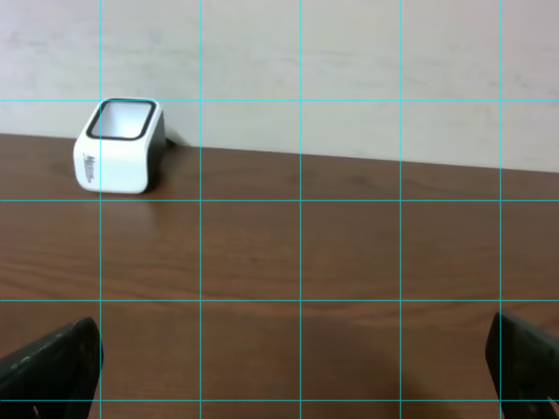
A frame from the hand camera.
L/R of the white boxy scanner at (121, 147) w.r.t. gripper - Left
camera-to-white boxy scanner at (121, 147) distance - 444 millimetres
